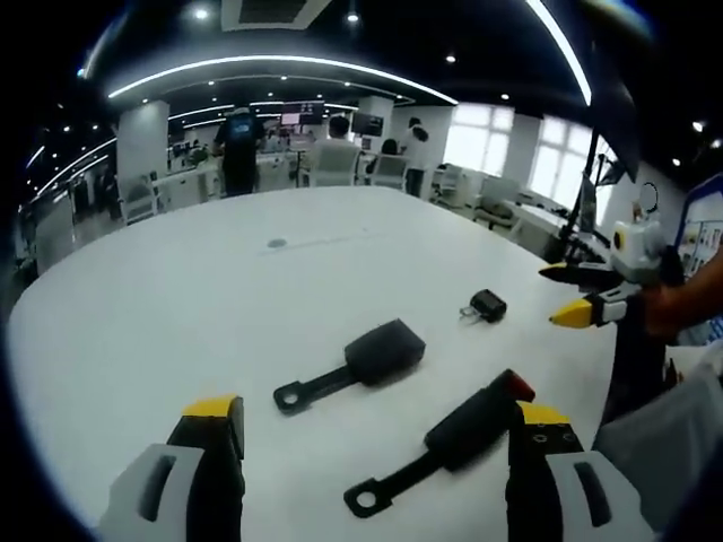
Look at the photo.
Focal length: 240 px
### How much more depth does the spot at pixel 399,96 have than the spot at pixel 392,460? No need to be exact. Reply in plain English.
The spot at pixel 399,96 is 4477mm farther back.

### Give the 3D distance separating the spot at pixel 200,281 and the spot at pixel 542,417. No need to be exact. Reply in plain English.
Close to 432mm.

### The spot at pixel 484,287 is how far from the spot at pixel 392,460? No need to be exact. Reply in plain English.
I'd say 347mm.

### Tell me how far into the scene the spot at pixel 374,88 sits, measured from the camera. No need to be exact. Reply in plain English.
It's 4311mm away.

